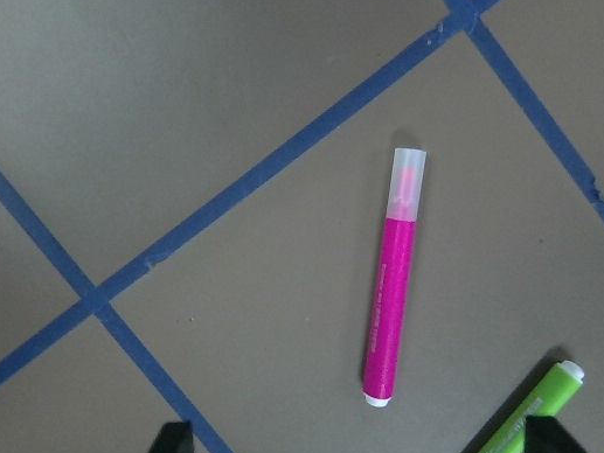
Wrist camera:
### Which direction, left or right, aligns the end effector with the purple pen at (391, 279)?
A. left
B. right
B

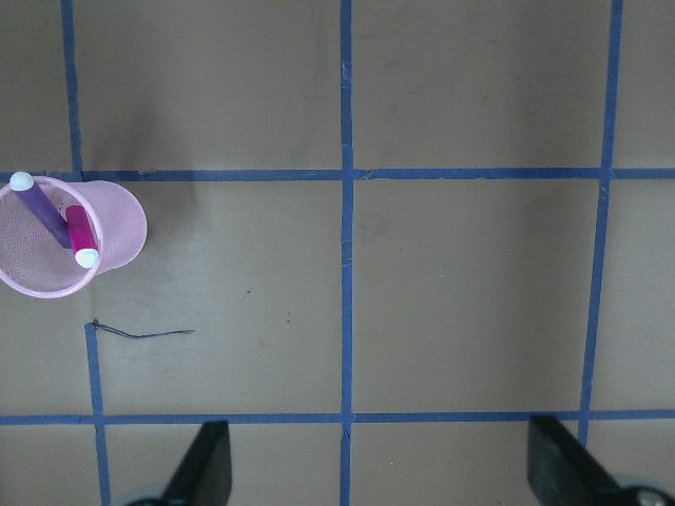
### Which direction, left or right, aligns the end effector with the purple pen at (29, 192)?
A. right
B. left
B

